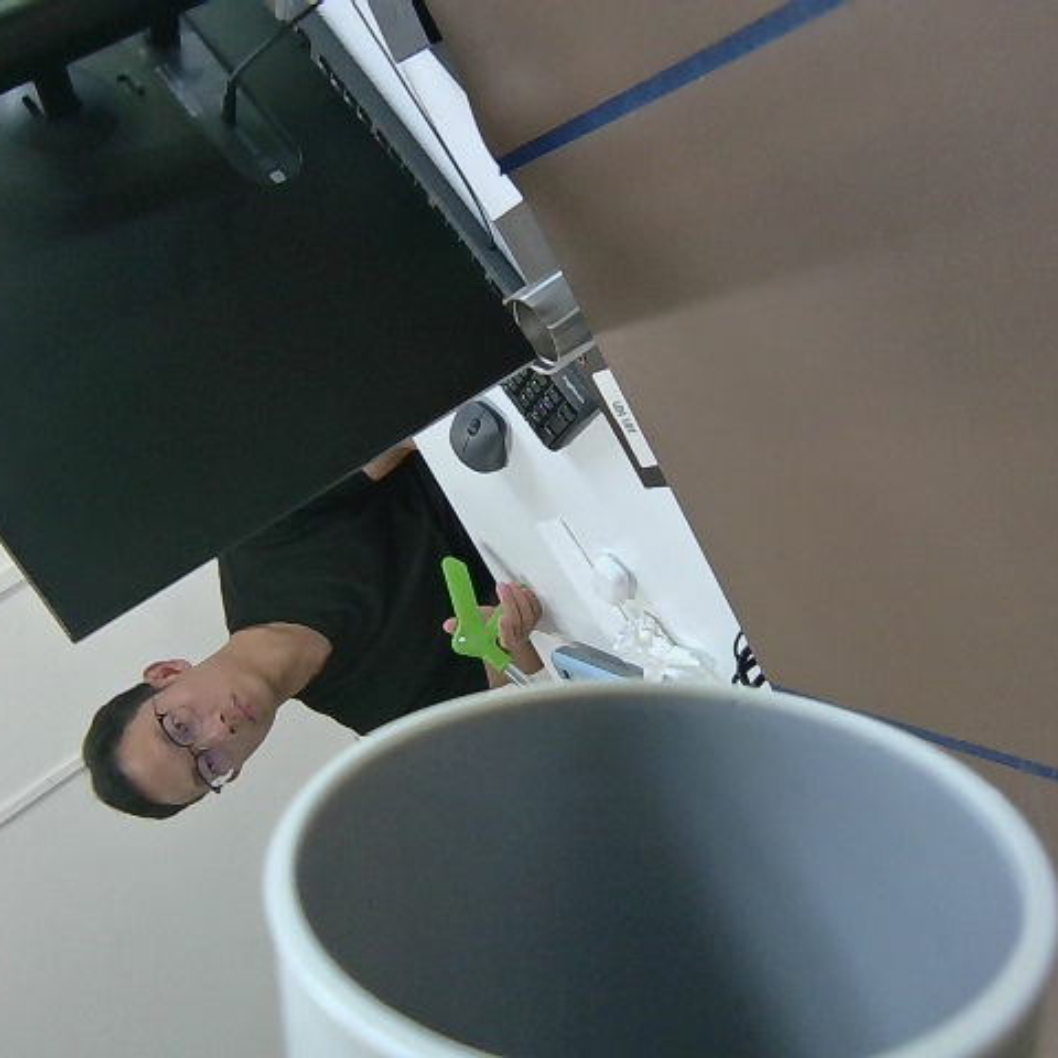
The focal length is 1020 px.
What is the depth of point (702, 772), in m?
0.15
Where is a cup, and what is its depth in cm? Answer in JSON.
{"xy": [560, 869], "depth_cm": 15.5}
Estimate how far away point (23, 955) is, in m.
2.27
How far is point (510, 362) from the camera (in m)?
0.64
